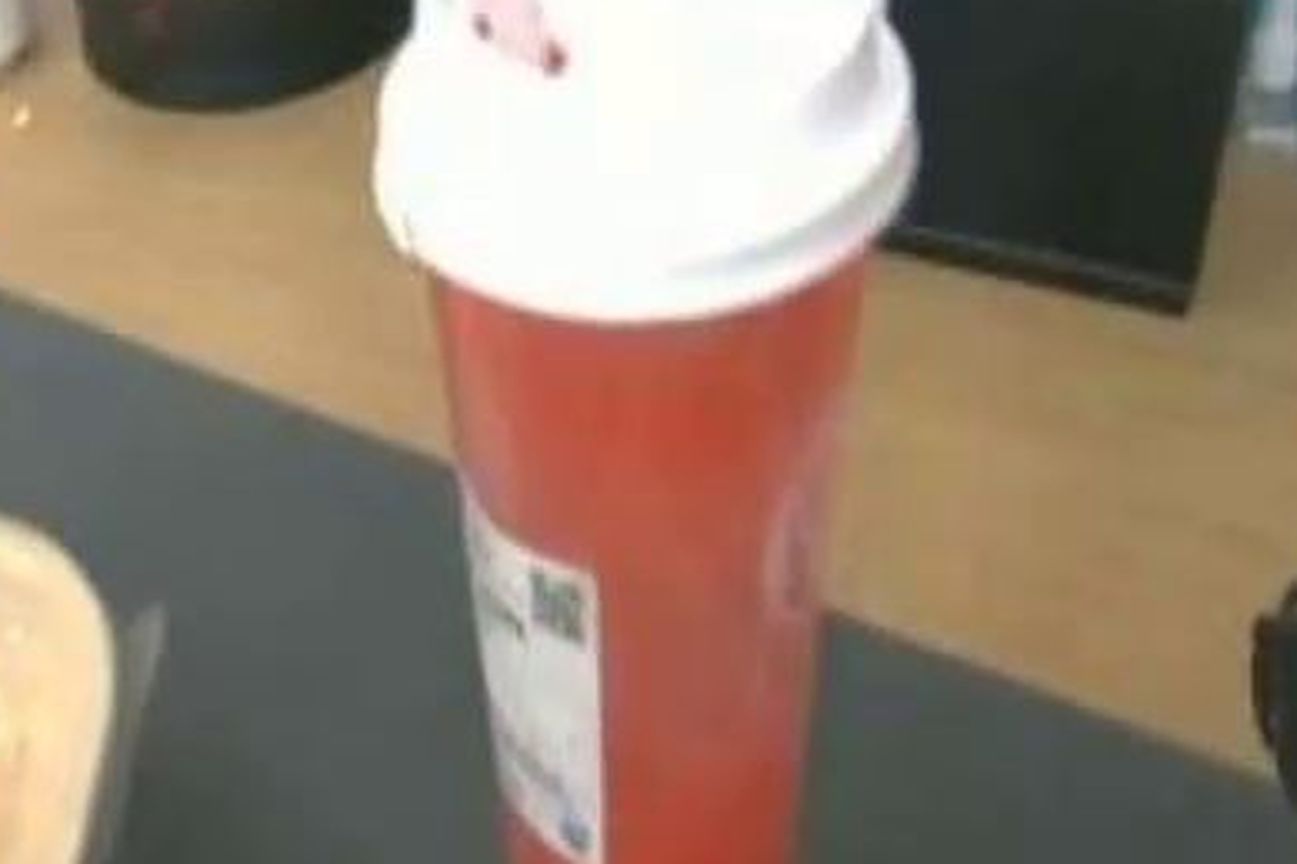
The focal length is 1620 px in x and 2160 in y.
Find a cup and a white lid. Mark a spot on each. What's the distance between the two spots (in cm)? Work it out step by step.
Cup: at (641, 231), depth ≈ 23.8 cm
White lid: at (721, 148), depth ≈ 23.9 cm
Difference across the image ≈ 1.5 cm
Depth difference = 23.9 − 23.8 = 0.1 cm
Straight-line distance = √(difference across the image² + depth difference²) = √(1.5² + 0.1²) = 1.5 cm
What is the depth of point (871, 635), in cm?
45.7
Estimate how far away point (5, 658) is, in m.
0.392
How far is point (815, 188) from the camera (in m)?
0.242
